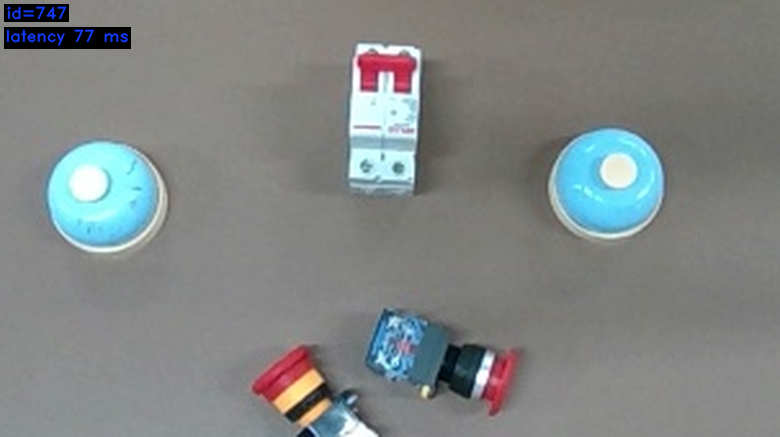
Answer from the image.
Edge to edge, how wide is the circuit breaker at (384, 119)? 36 mm
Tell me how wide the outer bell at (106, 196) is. 63 mm
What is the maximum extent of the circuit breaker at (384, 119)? 77 mm
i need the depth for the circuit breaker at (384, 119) 518 mm
